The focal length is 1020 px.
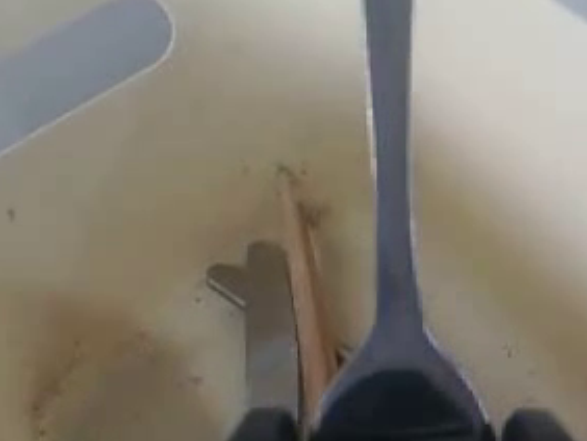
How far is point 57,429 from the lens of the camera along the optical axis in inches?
13.64

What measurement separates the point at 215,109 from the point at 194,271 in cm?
6.6

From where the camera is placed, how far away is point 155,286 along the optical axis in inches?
14.26

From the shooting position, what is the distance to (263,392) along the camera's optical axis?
1.097 ft

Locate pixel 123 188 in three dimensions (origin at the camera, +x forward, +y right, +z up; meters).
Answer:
(0.333, -0.054, 0.010)

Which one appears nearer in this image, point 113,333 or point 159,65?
point 159,65

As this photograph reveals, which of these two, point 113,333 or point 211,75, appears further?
point 113,333

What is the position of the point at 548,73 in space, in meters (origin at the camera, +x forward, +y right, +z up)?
(0.235, 0.060, 0.034)

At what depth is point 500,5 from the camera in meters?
0.235

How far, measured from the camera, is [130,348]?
14.19 inches

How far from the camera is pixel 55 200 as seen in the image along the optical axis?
0.322 meters

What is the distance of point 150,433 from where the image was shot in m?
0.342

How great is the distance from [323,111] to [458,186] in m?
0.051

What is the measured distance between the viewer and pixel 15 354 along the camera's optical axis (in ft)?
1.104

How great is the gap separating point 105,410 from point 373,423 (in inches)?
10.05

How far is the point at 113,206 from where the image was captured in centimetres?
33.5

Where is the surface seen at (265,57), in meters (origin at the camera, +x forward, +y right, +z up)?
(0.312, -0.008, 0.050)

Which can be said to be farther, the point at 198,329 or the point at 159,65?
the point at 198,329

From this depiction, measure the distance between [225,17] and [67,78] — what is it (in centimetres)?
11.7

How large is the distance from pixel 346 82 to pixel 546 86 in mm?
83

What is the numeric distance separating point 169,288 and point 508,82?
160 mm
